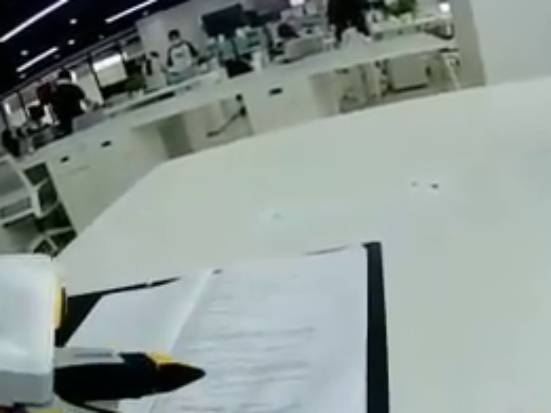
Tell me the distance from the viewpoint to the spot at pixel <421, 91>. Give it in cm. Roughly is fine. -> The spot at pixel <421, 91> sits about 450 centimetres away.
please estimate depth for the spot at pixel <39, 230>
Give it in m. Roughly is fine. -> That's 3.09 metres.
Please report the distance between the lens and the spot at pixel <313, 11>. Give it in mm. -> It's roughly 5023 millimetres from the lens.
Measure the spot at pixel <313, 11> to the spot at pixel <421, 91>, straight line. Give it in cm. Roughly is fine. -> Around 166 centimetres, point to point.
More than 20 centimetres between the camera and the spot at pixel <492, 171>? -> yes
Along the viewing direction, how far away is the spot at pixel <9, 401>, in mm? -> It's about 171 millimetres away.
